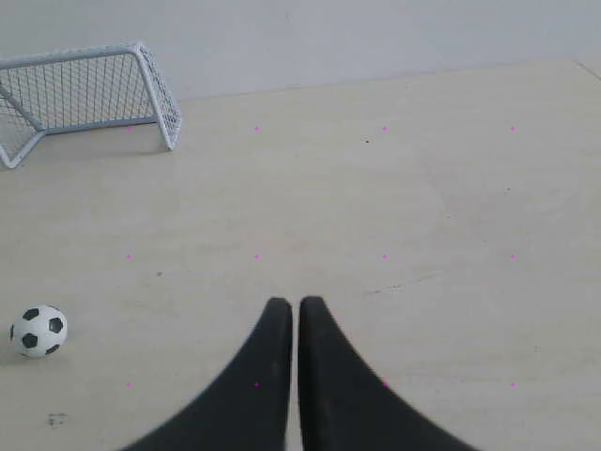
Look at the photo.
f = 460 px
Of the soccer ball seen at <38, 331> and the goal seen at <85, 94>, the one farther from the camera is the goal.
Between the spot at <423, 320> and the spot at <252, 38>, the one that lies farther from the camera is the spot at <252, 38>.
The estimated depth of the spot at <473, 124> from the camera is 52.4 centimetres.
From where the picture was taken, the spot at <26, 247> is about 43.7 centimetres away.
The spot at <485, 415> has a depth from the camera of 26.0 centimetres.
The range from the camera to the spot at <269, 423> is 6.5 centimetres.
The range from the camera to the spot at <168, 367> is 31.1 centimetres.
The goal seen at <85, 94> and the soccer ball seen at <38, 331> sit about 42.0 centimetres from each other.
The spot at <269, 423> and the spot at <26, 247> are 44.9 centimetres apart.
